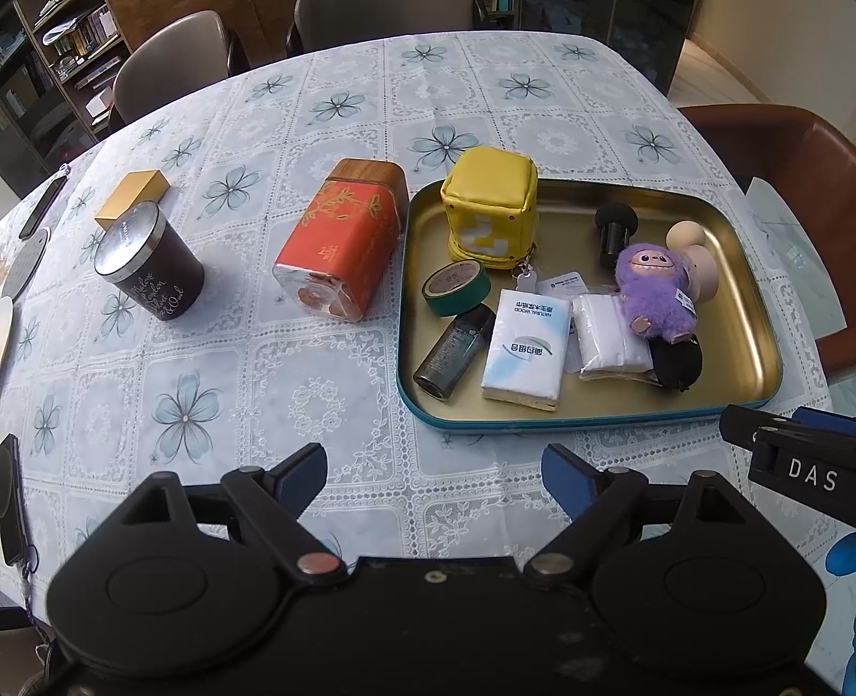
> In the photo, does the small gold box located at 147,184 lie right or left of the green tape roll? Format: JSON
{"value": "left"}
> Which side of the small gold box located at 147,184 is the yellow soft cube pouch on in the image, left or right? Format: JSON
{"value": "right"}
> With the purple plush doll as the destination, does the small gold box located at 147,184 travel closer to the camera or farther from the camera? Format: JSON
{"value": "closer"}
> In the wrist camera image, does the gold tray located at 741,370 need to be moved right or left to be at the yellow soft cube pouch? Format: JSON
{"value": "left"}
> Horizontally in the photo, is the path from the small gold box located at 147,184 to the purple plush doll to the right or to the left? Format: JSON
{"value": "right"}
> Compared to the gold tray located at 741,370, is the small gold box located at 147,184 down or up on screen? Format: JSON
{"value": "up"}
